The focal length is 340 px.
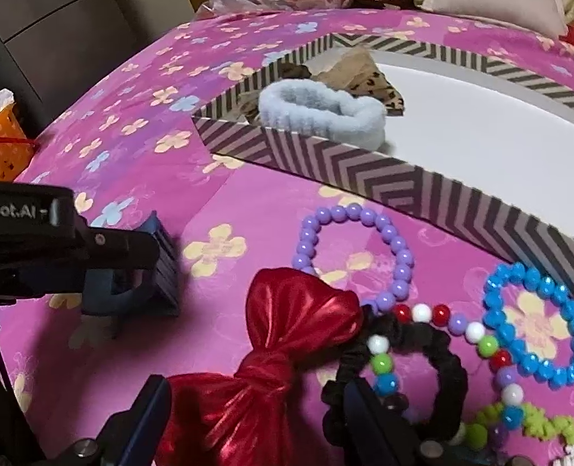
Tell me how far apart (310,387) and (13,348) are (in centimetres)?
22.7

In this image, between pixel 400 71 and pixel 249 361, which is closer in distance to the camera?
pixel 249 361

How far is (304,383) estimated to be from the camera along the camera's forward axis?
0.430ft

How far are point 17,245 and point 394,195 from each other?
0.17 m

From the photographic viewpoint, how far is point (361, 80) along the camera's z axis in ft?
0.79

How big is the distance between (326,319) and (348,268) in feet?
0.15

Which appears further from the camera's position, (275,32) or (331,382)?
(275,32)

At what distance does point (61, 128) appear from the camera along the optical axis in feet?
1.74

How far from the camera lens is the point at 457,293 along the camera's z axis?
5.69 inches

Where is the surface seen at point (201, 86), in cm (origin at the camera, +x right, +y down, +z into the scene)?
(-10.5, -19.8, 40.2)

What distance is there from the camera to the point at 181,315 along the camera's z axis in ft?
0.55

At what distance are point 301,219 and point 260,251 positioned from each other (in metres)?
0.03

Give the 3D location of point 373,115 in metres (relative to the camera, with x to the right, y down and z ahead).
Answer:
(0.053, -0.073, 0.191)

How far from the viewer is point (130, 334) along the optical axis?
0.17 metres

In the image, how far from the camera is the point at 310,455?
0.358 ft

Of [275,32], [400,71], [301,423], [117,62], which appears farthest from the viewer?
[117,62]

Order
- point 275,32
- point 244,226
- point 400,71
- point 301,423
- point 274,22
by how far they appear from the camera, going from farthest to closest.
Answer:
point 274,22 → point 275,32 → point 400,71 → point 244,226 → point 301,423

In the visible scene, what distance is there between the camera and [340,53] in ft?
1.18

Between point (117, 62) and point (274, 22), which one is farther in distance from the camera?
point (117, 62)

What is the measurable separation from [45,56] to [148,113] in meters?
1.01

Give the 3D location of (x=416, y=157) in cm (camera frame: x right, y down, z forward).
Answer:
(8.9, -5.5, 21.4)

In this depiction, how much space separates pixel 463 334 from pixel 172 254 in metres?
0.16

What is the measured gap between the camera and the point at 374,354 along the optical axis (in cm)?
12.9
